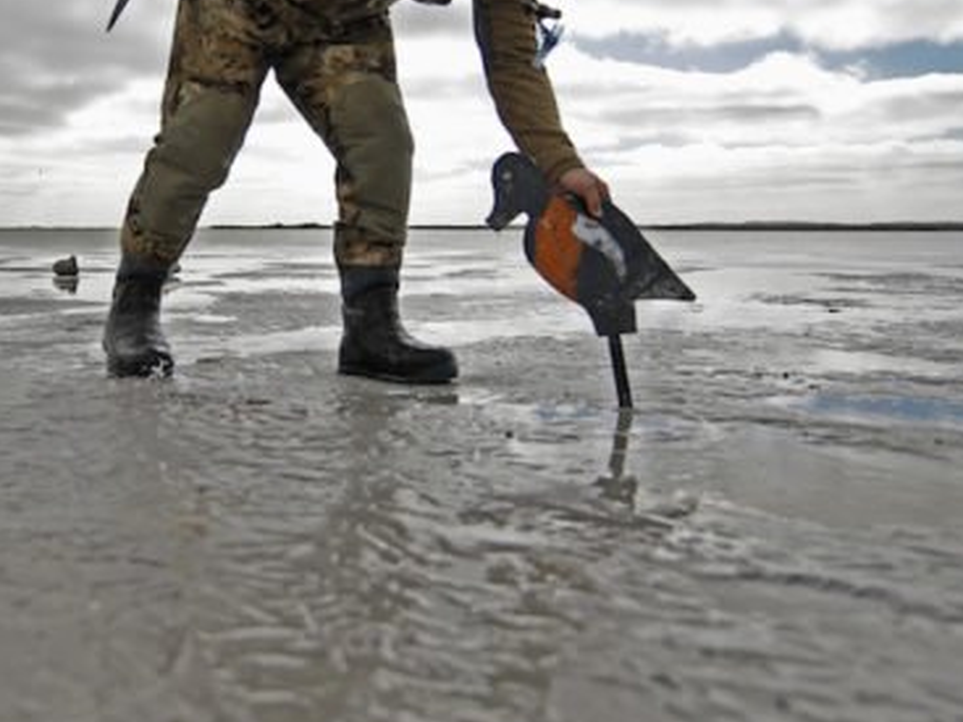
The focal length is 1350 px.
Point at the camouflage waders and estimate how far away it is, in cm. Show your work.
Pixel: (232, 90)
Endpoints: (179, 19), (402, 234)
Size in pixels = √((402 − 179)² + (234 − 19)²) = 310 px
Actual size ≈ 65.3 cm
Distance = focal length × actual size / size in pixels = 1350 × 65.3 / 310 = 284.4 cm
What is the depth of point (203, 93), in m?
2.855
